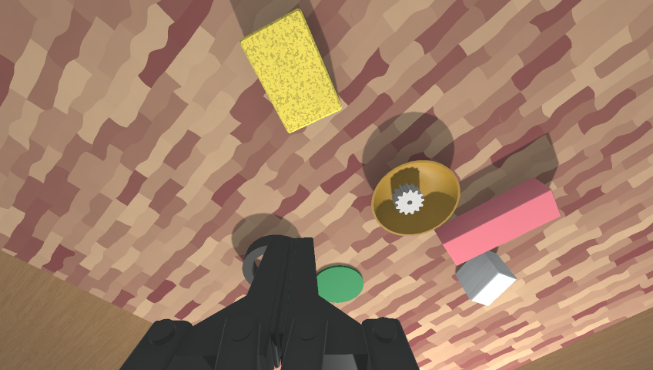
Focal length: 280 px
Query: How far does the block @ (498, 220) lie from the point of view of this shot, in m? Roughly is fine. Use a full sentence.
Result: The z-distance from the camera to the block @ (498, 220) is 0.39 m.
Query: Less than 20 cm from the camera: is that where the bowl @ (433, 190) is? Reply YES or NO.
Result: NO
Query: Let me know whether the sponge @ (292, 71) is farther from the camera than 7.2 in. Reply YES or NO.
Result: YES
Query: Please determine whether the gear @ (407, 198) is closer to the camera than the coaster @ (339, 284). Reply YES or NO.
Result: YES
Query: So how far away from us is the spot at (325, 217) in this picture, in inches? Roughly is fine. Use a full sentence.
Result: The range from the camera to the spot at (325, 217) is 17 in.
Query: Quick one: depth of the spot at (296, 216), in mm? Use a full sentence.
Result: The estimated depth of the spot at (296, 216) from the camera is 417 mm.
